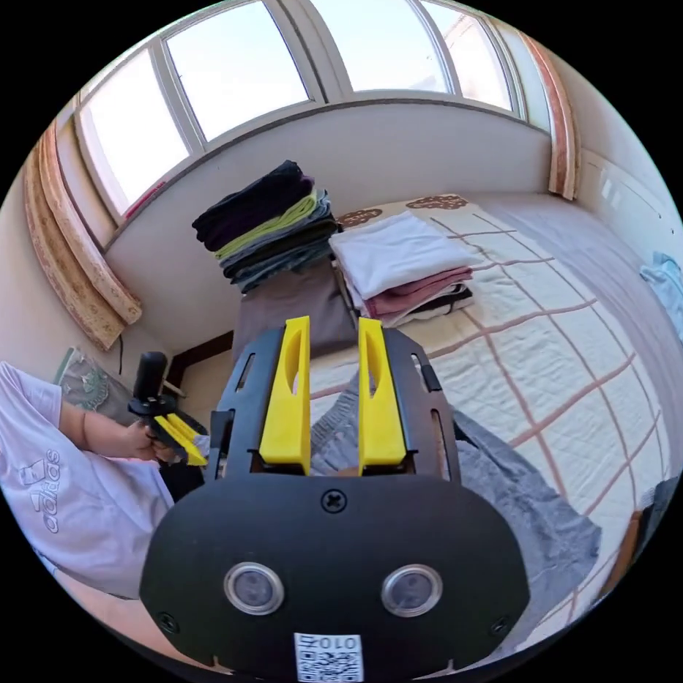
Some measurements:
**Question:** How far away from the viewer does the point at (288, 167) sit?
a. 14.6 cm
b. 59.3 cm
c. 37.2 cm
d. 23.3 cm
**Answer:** c

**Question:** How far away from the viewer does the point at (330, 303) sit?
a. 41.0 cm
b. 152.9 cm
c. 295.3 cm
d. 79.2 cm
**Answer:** a

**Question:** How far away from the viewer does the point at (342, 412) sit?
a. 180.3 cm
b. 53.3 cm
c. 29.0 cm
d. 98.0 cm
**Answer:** c

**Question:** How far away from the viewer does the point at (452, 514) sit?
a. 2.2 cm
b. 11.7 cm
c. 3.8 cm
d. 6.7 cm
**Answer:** c

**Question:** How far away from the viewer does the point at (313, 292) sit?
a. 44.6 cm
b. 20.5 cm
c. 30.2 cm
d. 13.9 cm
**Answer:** a

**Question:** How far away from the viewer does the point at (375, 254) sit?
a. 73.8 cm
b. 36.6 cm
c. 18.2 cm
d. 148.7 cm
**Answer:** b

